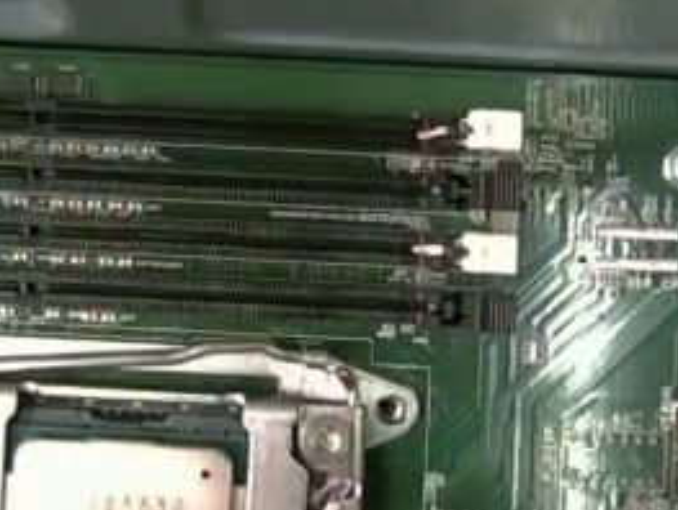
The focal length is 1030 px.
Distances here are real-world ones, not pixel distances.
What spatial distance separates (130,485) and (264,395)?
0.092ft

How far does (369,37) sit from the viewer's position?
17.3cm

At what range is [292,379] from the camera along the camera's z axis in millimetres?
184

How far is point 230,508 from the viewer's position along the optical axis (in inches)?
7.04

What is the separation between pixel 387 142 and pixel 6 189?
0.069 m

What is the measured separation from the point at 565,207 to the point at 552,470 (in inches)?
1.88

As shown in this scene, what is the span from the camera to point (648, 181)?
0.195 metres

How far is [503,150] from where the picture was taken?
175 millimetres

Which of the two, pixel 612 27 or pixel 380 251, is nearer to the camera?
pixel 612 27

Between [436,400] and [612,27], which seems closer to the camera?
[612,27]

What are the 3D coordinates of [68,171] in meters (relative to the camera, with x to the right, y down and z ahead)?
(-0.049, -0.015, 0.179)

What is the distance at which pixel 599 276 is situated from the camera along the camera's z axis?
194 millimetres

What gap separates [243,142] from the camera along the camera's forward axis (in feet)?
0.601

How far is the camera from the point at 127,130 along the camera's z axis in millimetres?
180

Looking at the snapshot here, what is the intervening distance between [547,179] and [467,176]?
21 mm

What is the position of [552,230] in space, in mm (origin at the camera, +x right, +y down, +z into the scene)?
(38, -5, 193)

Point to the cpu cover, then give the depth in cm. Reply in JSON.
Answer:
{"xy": [114, 392], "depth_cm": 18.0}
